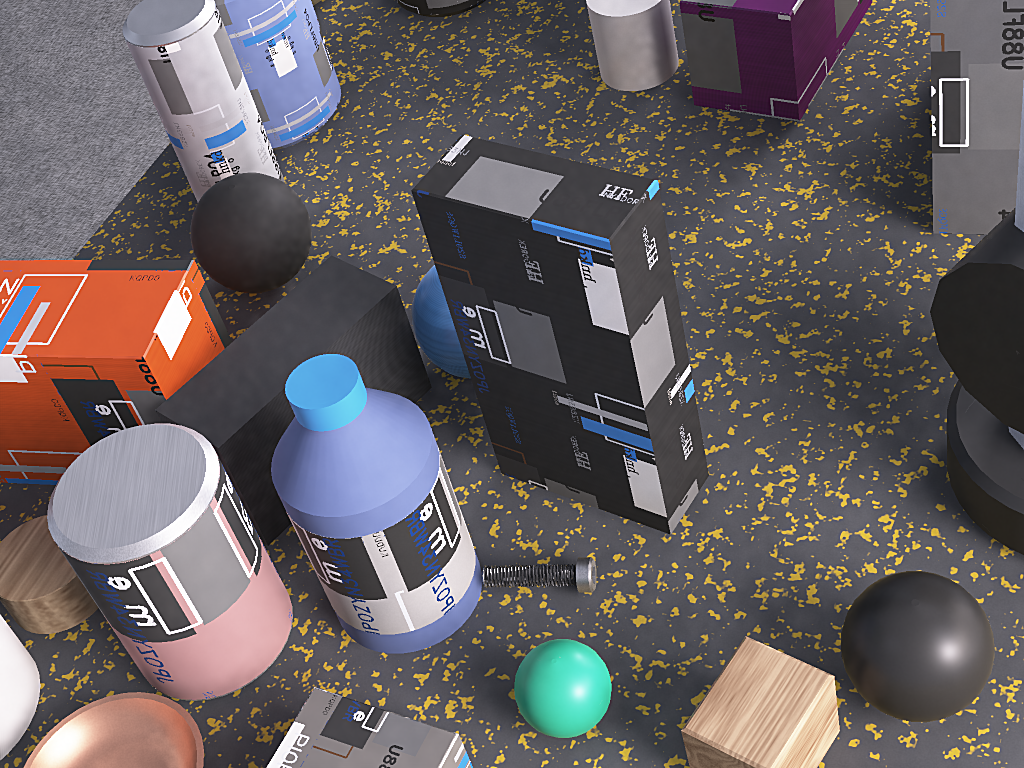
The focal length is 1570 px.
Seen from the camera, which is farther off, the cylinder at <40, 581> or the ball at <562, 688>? The cylinder.
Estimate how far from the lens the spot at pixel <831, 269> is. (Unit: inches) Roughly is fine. 32 inches.
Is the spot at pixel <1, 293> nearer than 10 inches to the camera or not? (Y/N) N.
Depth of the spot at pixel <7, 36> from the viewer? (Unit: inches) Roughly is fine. 112 inches.
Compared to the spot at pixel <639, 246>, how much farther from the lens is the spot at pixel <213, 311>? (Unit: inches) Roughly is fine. 7 inches.
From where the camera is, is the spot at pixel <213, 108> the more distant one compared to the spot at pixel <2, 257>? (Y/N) N.
